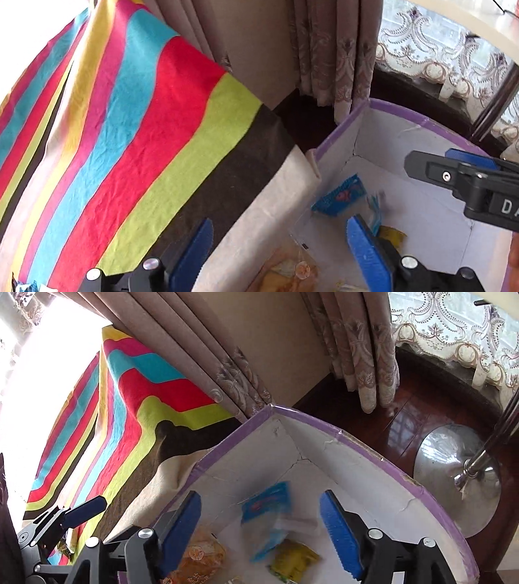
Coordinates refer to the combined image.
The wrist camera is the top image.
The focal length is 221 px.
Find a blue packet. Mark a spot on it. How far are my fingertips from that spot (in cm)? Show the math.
Where the fingertips would meet: pixel (280, 220), depth ~ 13.1 cm
Blue packet: pixel (339, 195), depth ~ 26.3 cm
Forward = object depth - fingertip depth = 26.3 - 13.1 = 13.2 cm
Right of the fingertips ~ 7.2 cm
Down from the fingertips ~ 0.5 cm
Distance = sqrt(forward**2 + right**2 + down**2) = sqrt(13.2**2 + 7.2**2 + 0.5**2) = 15.0 cm
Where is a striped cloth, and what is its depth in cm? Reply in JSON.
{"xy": [121, 125], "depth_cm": 20.1}
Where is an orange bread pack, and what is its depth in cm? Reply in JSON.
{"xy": [278, 288], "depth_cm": 19.5}
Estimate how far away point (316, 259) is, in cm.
24.6
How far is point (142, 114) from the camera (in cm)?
19.7
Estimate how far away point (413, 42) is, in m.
0.694
